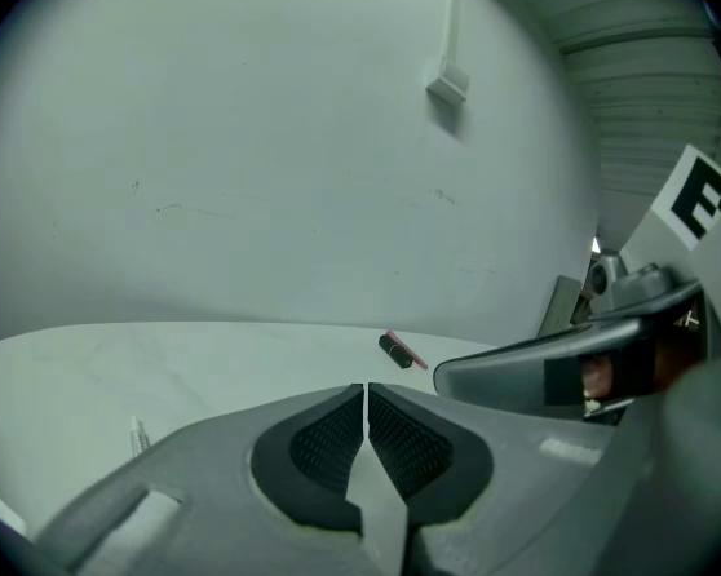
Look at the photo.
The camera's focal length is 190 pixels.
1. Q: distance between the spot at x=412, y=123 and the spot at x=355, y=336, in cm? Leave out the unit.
44.4
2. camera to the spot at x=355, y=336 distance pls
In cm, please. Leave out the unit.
36.4
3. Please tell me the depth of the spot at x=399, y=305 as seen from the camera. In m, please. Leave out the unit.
0.429
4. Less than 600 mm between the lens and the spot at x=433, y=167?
Yes
